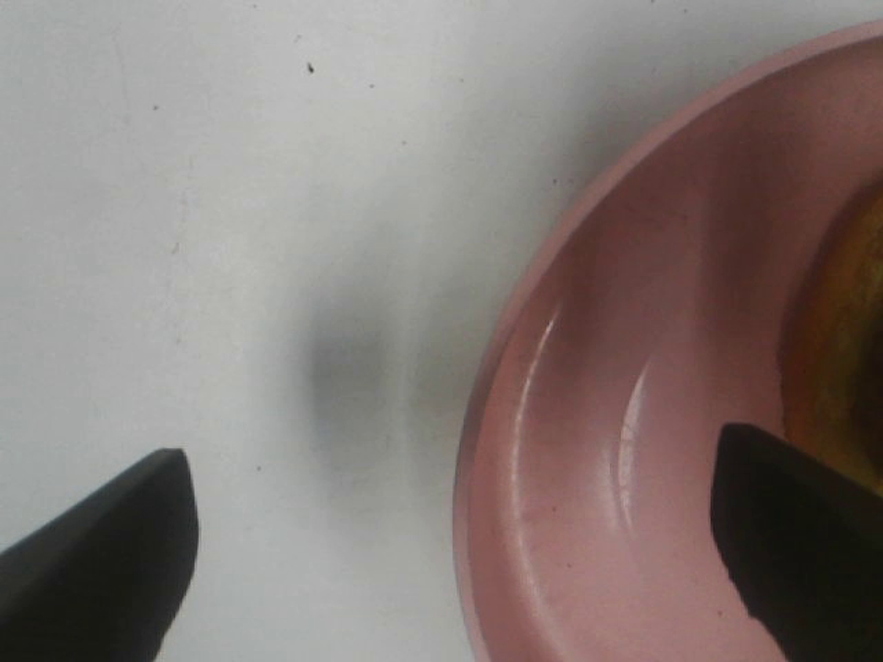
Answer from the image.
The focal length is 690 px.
Q1. Would the pink plate seen at (621, 374) get closer to the centre if the camera's view shifted right?
A1. yes

Q2. If an object at the centre and the pink plate seen at (621, 374) were listed from left to right, would the pink plate seen at (621, 374) be listed before or after the centre object?
A2. after

